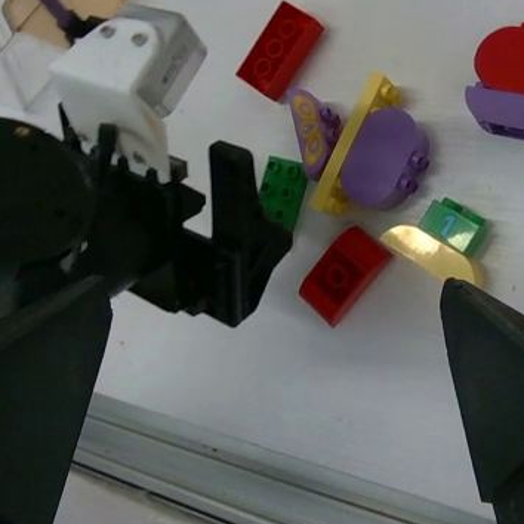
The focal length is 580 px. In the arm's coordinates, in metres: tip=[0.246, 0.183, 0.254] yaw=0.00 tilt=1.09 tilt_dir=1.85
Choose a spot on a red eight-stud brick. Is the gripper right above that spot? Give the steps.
Red eight-stud brick: at (280, 49)
Spot straight below the gripper: (470, 301)
Offset right in the image ~ -0.118 m
Offset up in the image ~ 0.176 m
Image right, in the arm's axes = (cos(yaw), sin(yaw)) = (cos(0.00), sin(0.00)) = (1.000, 0.000)
Image up, in the arm's axes = (-sin(yaw), cos(yaw)) = (0.000, 1.000)
Move = offset right * image right + offset up * image up = -0.118 * (1.000, 0.000) + 0.176 * (0.000, 1.000) = (-0.118, 0.176) m
New position = tip + move = (0.246, 0.183) + (-0.118, 0.176) = (0.128, 0.359) m
Distance to move = sqrt((-0.118)**2 + 0.176**2) = 0.212 m
Lined up (within 0.02 m)? 0.212 >= 0.02, so no
